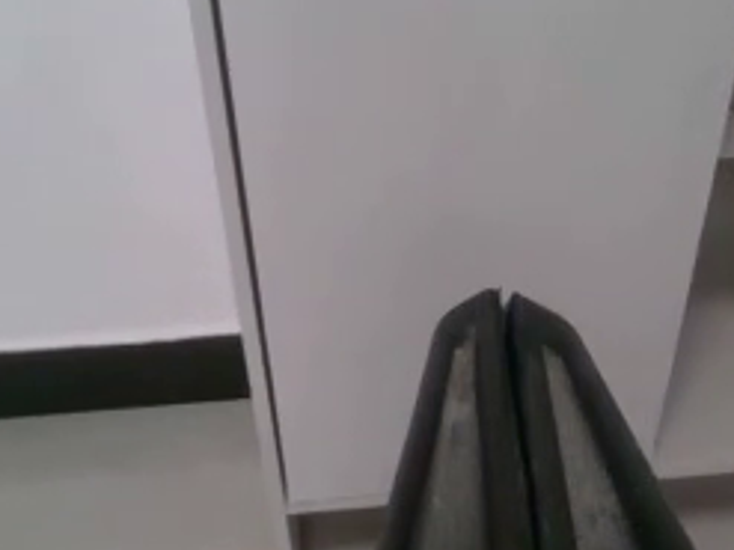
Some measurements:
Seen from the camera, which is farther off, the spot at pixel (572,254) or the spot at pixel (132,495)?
The spot at pixel (132,495).
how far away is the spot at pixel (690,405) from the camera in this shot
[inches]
23.8 inches.
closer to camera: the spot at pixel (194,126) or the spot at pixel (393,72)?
The spot at pixel (393,72).
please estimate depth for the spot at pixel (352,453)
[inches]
20.5 inches.
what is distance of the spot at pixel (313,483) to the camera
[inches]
20.9 inches.
